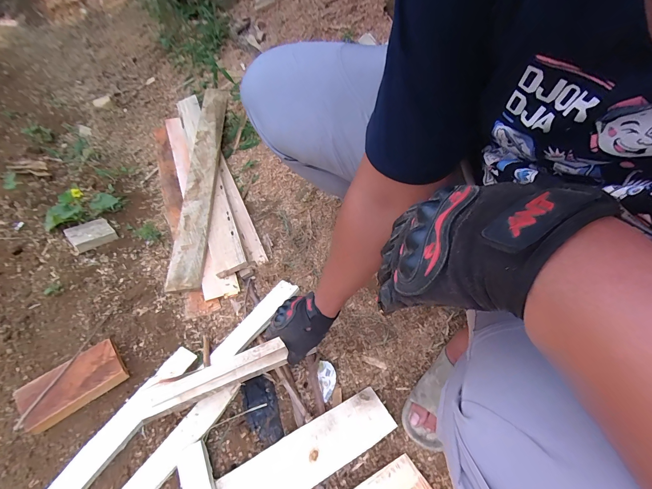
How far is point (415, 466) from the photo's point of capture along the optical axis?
53.2 cm

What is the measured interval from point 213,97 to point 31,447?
3.964 feet

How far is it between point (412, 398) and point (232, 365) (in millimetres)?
332

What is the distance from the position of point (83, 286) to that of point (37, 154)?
715 mm

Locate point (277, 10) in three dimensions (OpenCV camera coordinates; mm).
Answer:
(-200, -962, 1251)

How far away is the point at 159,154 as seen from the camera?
119.6 cm

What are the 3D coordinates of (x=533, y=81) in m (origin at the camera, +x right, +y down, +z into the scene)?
(0.137, -0.108, 0.201)

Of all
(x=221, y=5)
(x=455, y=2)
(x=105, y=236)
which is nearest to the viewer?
(x=455, y=2)

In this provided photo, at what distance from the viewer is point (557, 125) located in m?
0.202

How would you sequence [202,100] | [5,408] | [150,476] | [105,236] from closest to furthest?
[150,476], [5,408], [105,236], [202,100]

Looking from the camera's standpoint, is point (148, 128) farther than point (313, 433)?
Yes

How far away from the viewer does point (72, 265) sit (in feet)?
2.709

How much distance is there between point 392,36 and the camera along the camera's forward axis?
0.905 ft

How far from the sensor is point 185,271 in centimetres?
81.4

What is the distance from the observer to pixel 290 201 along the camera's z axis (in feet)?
3.043

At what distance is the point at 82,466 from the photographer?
520 millimetres

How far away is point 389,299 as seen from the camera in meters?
0.237

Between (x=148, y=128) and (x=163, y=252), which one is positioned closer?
(x=163, y=252)

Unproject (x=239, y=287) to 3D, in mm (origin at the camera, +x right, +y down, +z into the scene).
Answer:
(-230, 116, 813)

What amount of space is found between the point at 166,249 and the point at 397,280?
2.807 feet

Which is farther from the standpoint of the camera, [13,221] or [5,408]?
[13,221]

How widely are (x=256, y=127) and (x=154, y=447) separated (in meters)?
0.594

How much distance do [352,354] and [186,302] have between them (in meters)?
0.436
